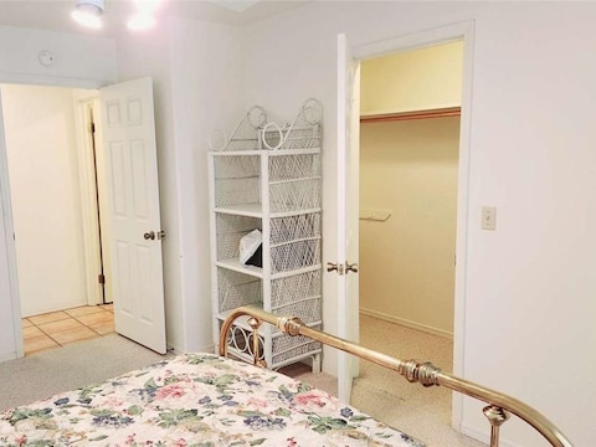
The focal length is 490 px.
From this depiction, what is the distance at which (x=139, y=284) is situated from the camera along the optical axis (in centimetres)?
354

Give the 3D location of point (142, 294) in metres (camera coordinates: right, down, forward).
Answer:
(-1.15, 0.53, 3.53)

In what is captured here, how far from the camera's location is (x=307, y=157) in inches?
119

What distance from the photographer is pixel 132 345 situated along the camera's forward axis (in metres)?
3.60

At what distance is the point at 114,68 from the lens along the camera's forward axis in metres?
3.64

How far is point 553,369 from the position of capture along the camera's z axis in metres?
2.14

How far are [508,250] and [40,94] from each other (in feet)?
13.0

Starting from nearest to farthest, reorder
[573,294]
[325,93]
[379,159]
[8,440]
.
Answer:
[8,440]
[573,294]
[325,93]
[379,159]

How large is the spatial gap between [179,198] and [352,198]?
4.08 ft

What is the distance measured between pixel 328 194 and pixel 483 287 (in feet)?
3.50

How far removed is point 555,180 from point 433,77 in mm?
1722

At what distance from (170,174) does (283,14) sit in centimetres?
127

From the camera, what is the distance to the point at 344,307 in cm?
225

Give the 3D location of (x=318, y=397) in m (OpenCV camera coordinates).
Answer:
(0.06, 0.55, 1.55)

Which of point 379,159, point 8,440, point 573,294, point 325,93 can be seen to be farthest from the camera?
point 379,159

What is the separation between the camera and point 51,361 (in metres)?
3.28

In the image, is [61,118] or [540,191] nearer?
[540,191]

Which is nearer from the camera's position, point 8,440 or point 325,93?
point 8,440

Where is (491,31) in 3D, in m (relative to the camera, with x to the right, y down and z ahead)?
(0.83, -0.83, 2.18)

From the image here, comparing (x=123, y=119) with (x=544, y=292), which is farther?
(x=123, y=119)

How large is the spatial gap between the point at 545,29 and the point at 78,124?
3.83m

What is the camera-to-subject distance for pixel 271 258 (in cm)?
287

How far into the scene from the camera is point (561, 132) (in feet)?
6.66
